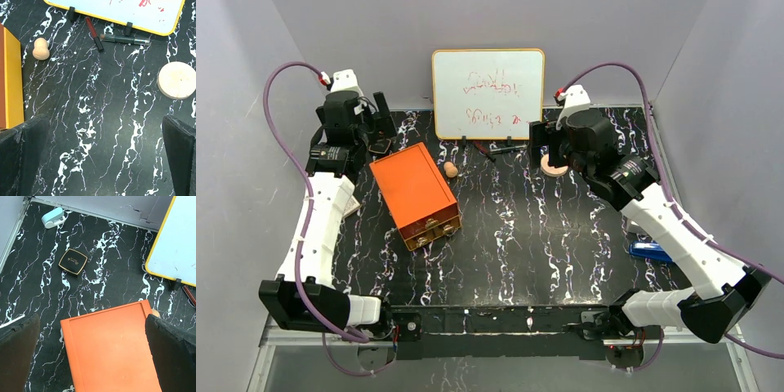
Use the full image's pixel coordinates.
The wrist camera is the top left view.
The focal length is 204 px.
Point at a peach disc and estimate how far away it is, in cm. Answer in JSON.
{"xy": [177, 79], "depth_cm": 45.7}
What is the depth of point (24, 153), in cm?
11.1
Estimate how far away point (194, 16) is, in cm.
51.1
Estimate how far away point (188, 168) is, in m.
0.099
